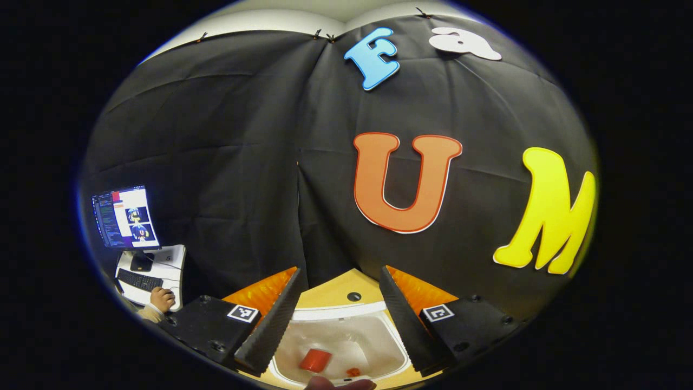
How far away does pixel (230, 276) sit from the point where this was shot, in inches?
around 27.1 inches
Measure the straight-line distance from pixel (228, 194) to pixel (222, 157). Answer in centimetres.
around 17.1 centimetres
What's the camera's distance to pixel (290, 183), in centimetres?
around 67.4 centimetres
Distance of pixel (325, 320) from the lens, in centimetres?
around 21.5 centimetres
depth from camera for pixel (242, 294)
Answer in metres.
around 0.083 metres
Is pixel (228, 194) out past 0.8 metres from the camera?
no
